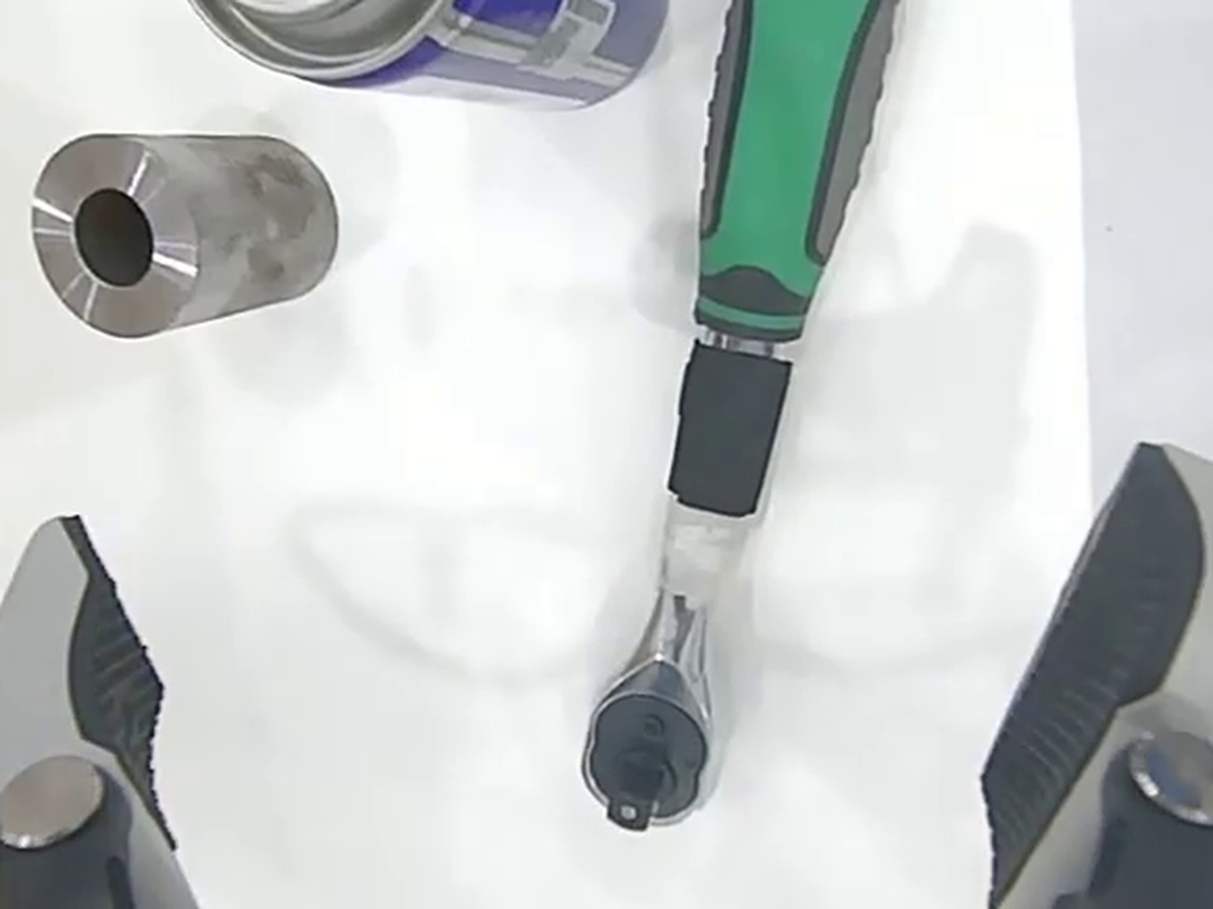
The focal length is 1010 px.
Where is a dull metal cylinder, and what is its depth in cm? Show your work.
Position in the image: (146, 228)
Endpoints: (184, 136), (184, 324)
Size in pixels = 324 − 136 = 188 px
Physical size ≈ 3.6 cm
Depth = focal length × physical size / size in pixels = 1010 × 3.6 / 188 = 19.3 cm
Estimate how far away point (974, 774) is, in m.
0.228
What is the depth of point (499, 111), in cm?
21.6
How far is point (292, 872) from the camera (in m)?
0.296
